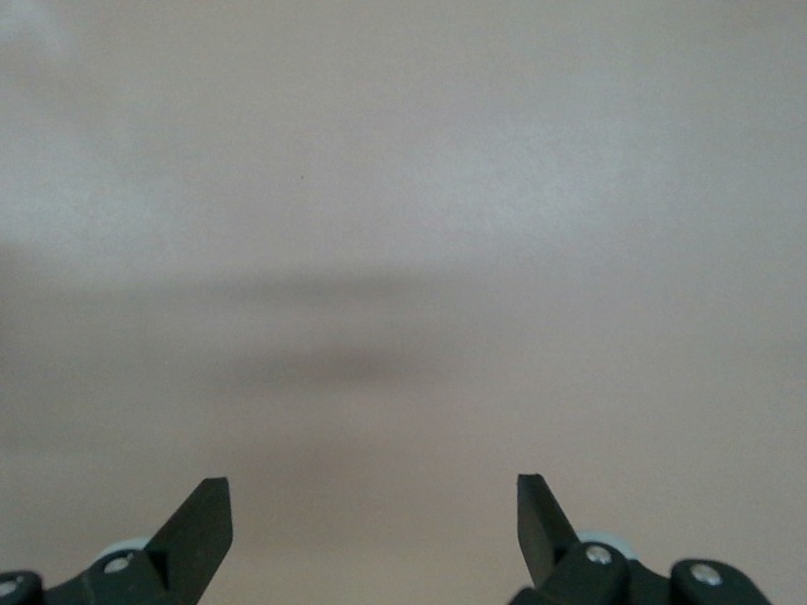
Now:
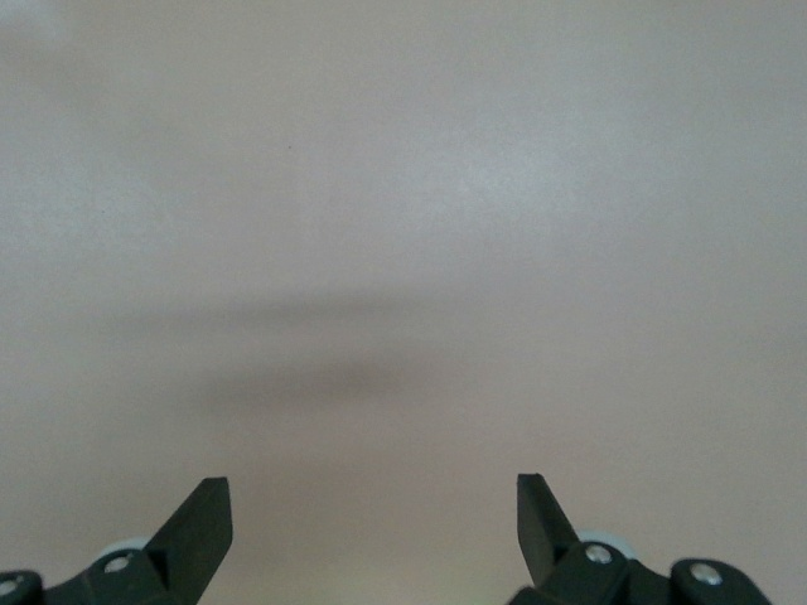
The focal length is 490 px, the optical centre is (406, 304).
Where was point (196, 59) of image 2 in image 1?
[204, 81]
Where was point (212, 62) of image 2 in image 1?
[222, 84]
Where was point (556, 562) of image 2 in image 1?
on the gripper
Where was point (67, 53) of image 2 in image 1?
[70, 71]
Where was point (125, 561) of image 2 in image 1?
on the gripper
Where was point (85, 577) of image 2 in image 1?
on the gripper
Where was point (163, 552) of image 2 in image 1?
on the gripper
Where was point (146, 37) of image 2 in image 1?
[153, 56]
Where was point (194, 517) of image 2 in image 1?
on the gripper
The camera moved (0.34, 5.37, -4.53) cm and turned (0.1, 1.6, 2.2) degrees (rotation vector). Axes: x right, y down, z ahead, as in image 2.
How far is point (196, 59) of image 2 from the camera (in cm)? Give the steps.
In image 1: (204, 81)
Lens distortion: small
With the camera's turn undone = (204, 81) rotated by (-0.1, -1.6, -2.2) degrees = (179, 88)
Disparity in y = 88 - 59 = 29 px
Pixels from centre = 88 - 304 = -216 px
Depth = (focal length · move down - pixels from centre · move ahead) / disparity = (490 · 5.37 - (-216) · (-4.53)) / 29 = (2631.3 - 978.48) / 29 = 1652.82 / 29 = 57.0 cm
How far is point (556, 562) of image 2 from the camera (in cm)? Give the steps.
In image 1: it moves with the camera, so can't triangulate
Depth by eye ≈ 11.4 cm
